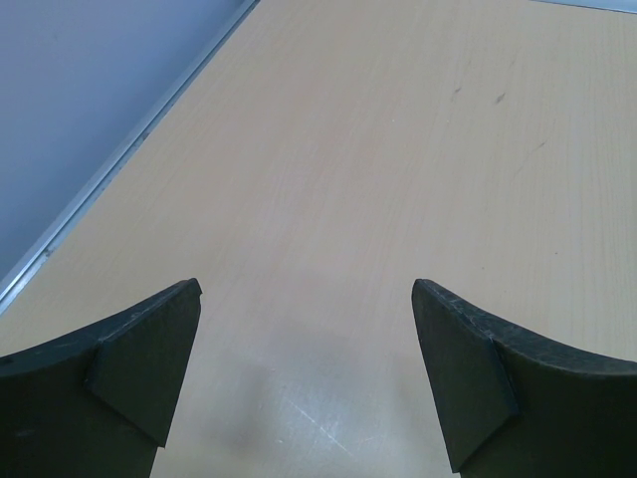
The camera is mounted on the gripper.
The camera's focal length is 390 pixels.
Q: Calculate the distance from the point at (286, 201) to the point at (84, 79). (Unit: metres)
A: 0.192 metres.
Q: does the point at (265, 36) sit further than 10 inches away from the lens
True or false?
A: True.
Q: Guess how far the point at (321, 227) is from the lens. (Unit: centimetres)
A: 24.8 centimetres.
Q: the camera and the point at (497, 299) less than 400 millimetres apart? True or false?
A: True.
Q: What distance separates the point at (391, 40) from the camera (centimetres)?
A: 34.8 centimetres.
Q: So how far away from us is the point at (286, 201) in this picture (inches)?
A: 10.2 inches.
